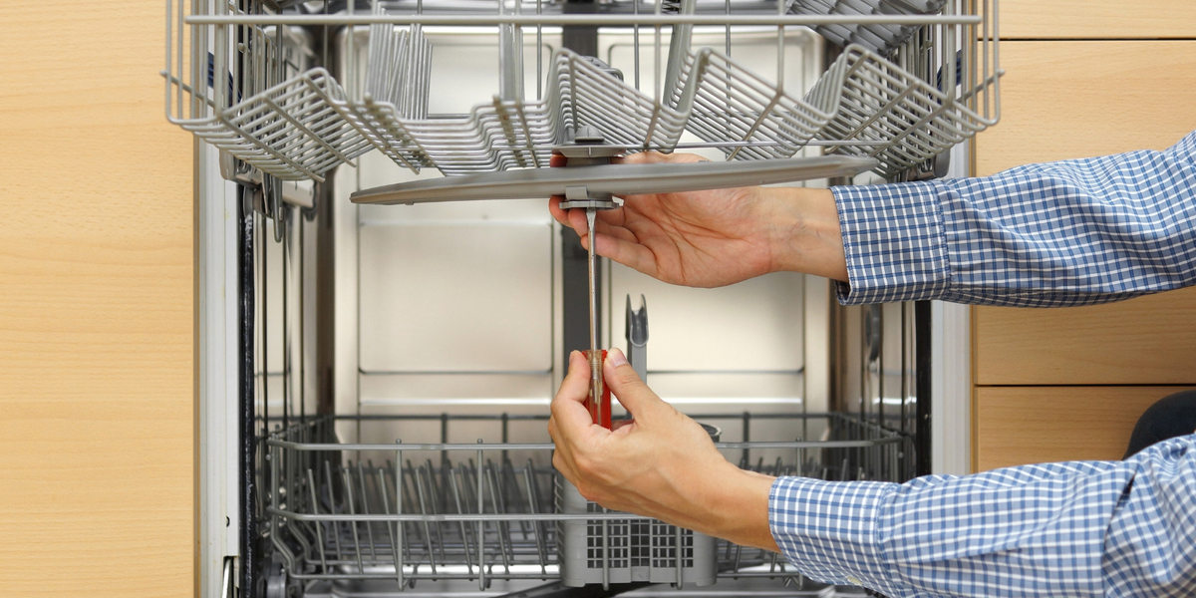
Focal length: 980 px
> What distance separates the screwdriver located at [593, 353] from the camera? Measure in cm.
It's 66.5 cm away.
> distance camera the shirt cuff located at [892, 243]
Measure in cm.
77.1 cm or so.
